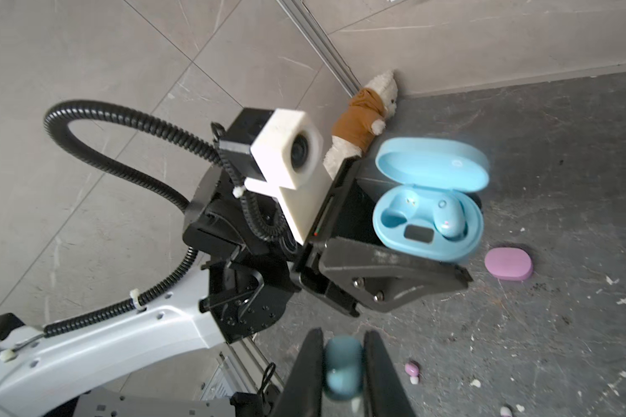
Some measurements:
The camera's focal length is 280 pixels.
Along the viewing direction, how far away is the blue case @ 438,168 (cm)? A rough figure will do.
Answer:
15 centimeters.
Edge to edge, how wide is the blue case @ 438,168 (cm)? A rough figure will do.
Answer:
5 centimeters.
